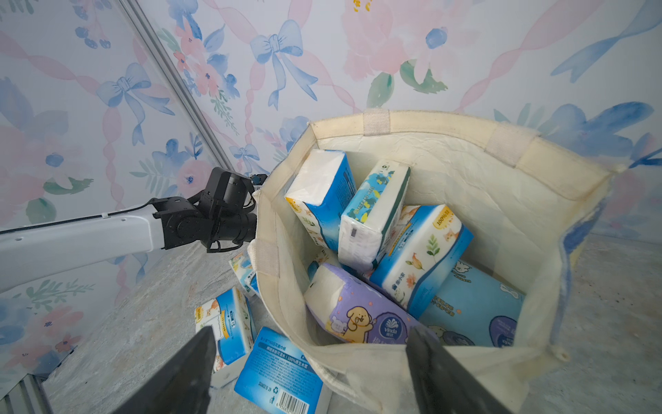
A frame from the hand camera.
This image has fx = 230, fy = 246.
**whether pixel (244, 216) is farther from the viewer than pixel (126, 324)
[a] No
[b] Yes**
[a] No

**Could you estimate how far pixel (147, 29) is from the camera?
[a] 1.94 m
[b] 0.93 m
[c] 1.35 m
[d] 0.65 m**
[d] 0.65 m

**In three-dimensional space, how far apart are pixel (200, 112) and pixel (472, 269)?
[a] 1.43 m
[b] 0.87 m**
[b] 0.87 m

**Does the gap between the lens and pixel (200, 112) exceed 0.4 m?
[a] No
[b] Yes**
[b] Yes

